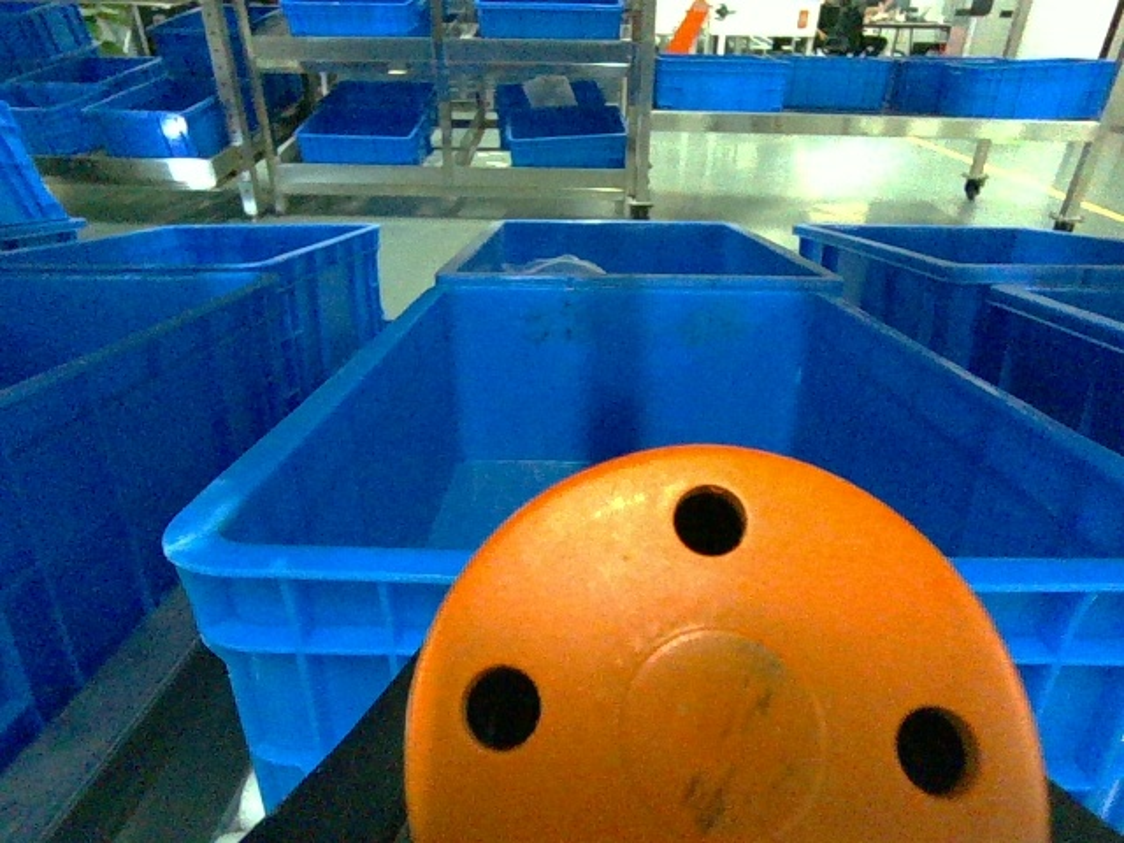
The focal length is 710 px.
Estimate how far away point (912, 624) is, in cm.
6.5
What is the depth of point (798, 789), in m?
0.060
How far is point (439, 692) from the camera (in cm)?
6.7
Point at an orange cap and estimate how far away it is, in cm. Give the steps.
Location: (720, 677)
Endpoints: (425, 644), (1003, 644)
Size in the image = 1003 - 425 = 578 px
Real size ~ 5.6 cm
Distance from the camera = focal length * real size / size in the image = 710 * 5.6 / 578 = 6.9 cm
